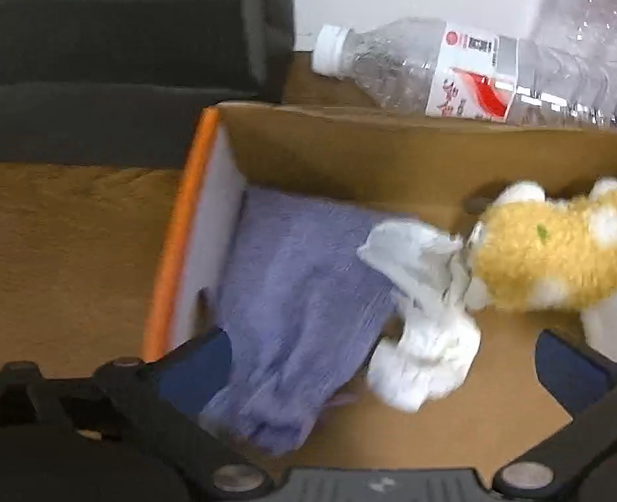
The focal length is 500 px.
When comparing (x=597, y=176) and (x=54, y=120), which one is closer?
(x=597, y=176)

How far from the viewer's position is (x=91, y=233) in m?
0.277

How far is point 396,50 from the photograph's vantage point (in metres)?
0.262

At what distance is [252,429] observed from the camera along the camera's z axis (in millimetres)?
188

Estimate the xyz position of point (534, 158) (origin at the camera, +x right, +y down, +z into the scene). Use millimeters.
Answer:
(110, -45, 220)

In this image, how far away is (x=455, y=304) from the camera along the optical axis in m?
0.207

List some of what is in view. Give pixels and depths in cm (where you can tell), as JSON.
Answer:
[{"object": "cardboard box", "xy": [494, 128], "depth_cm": 21.3}, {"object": "yellow-and-white plush toy", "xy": [573, 258], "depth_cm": 19.6}, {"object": "fallen water bottle", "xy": [487, 79]}, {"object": "purple cloth", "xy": [295, 291], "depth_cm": 21.0}, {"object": "crumpled white tissue", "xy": [427, 324], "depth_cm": 20.9}]

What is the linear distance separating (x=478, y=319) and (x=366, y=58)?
0.530 feet

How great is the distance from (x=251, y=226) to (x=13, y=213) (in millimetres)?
178

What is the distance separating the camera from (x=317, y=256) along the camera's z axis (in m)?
0.220

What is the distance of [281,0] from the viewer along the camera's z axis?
0.270 meters

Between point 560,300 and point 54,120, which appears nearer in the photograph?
point 560,300

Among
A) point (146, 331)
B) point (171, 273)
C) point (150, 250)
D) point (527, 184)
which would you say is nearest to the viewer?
point (171, 273)

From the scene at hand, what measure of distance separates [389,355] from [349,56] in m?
0.178

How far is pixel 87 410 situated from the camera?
0.289ft

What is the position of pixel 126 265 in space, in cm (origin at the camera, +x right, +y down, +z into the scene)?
(-10.3, 0.9, 26.6)

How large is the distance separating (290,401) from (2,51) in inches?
9.66

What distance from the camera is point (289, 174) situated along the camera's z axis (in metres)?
0.252
